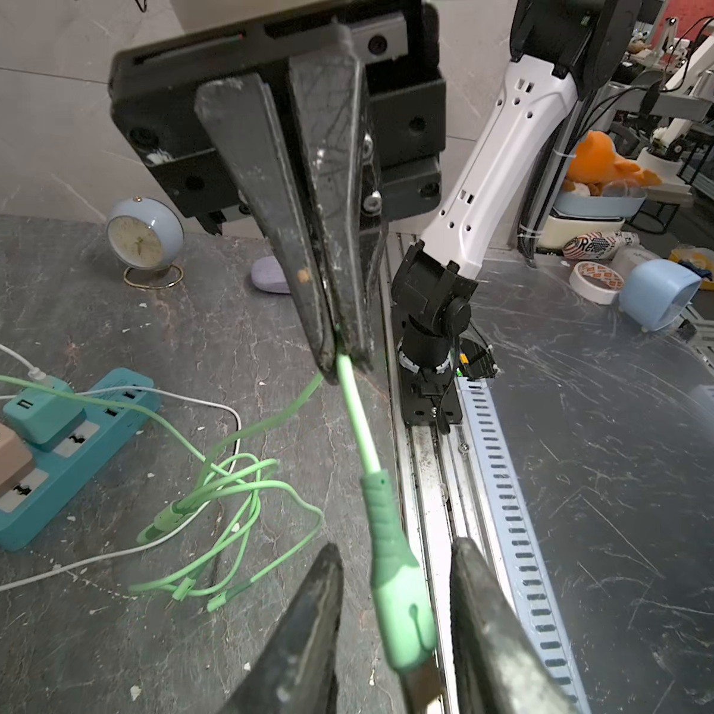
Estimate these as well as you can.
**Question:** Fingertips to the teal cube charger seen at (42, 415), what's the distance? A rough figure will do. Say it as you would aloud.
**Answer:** Fifteen inches

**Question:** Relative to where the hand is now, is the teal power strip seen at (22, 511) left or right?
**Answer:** Left

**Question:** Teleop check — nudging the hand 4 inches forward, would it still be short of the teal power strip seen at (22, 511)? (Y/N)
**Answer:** Y

